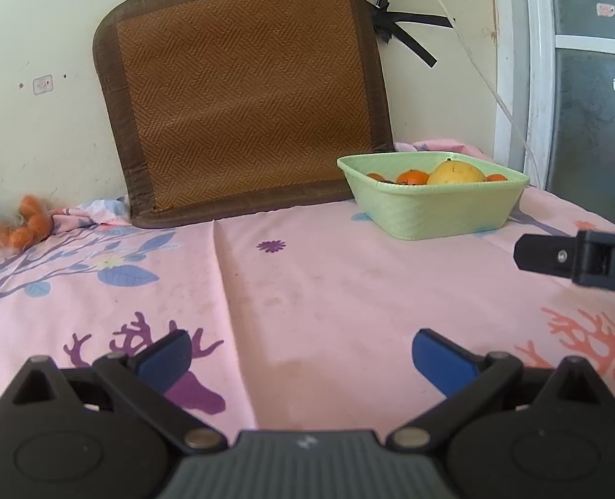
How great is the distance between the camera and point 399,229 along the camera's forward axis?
30.7cm

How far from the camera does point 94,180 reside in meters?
0.44

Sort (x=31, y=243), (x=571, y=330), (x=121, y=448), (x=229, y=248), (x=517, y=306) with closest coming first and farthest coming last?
1. (x=121, y=448)
2. (x=571, y=330)
3. (x=517, y=306)
4. (x=229, y=248)
5. (x=31, y=243)

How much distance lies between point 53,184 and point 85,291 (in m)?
0.29

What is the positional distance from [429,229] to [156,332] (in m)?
0.24

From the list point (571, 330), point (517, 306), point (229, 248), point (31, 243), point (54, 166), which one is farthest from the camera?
point (54, 166)

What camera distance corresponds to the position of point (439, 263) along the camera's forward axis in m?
0.27

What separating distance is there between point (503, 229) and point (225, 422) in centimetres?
30.8

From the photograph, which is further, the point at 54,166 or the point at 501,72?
the point at 501,72

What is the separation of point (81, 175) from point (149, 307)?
33.2 centimetres

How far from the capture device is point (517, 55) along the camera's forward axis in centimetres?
48.2

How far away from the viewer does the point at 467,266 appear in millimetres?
259

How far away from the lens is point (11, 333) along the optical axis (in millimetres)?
197

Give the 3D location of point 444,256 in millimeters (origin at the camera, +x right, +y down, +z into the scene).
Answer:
(113, 6, 276)

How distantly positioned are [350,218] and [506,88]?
451 mm

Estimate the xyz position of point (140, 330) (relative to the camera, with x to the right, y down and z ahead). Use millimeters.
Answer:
(-110, 53, 209)

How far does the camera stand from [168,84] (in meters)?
0.41

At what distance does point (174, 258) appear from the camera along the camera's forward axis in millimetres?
305

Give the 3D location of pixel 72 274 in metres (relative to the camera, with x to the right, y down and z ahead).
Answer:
(-0.226, 0.024, 0.283)

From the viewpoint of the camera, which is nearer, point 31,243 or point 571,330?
point 571,330

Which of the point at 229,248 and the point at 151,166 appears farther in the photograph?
the point at 151,166

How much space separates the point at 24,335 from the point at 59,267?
0.12 metres

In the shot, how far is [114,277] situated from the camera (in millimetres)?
275
